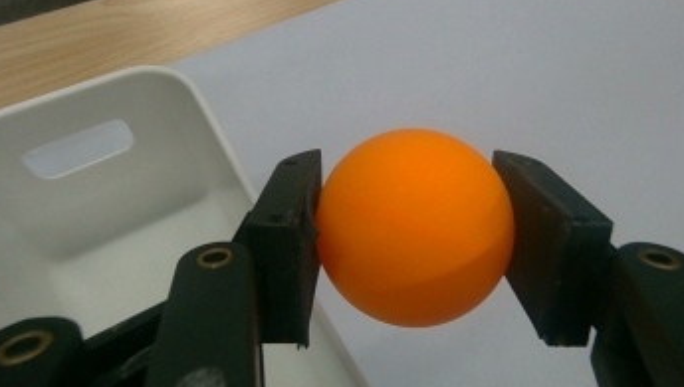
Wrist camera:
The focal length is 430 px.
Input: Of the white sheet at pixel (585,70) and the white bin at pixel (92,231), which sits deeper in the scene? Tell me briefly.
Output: Probably the white sheet.
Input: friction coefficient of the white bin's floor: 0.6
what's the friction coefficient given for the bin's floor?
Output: 0.6
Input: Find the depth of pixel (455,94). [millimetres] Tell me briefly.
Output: The camera is 308 mm from pixel (455,94).
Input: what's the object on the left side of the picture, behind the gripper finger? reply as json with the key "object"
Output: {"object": "white plastic bin"}
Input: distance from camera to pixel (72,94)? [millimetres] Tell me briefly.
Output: The depth is 159 mm.
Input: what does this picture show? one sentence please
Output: a black two-fingered gripper is holding an orange ball above a white surface, with a white plastic bin on the left and some wood behind it.
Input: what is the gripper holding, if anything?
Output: an orange ball
